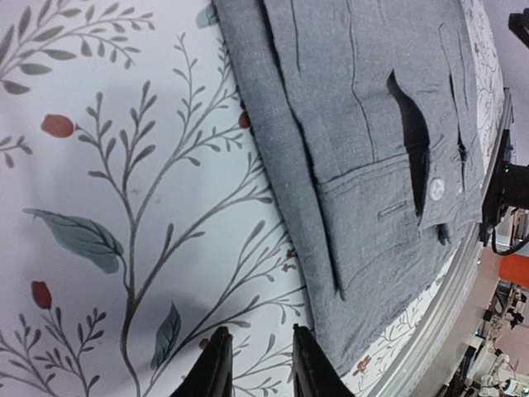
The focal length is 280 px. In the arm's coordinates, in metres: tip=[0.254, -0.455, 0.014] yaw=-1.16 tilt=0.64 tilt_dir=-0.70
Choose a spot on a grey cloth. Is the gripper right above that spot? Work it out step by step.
Grey cloth: pixel (316, 62)
Where the gripper would land: (245, 321)
Gap right in the picture ≈ 0.025 m
Gap up in the picture ≈ 0.098 m
Picture right, in the arm's axes = (cos(yaw), sin(yaw)) = (cos(-1.16), sin(-1.16)) = (0.399, -0.917)
Picture up, in the arm's axes = (-sin(yaw), cos(yaw)) = (0.917, 0.399)
Move = gap right · picture right + gap up · picture up = 0.025 · (0.399, -0.917) + 0.098 · (0.917, 0.399) = (0.100, 0.016) m
New position = tip + move = (0.254, -0.455) + (0.100, 0.016) = (0.354, -0.439) m
Distance to move = √(0.100² + 0.016²) = 0.101 m
Lined up (within 0.02 m)? 0.101 ≥ 0.02, so no
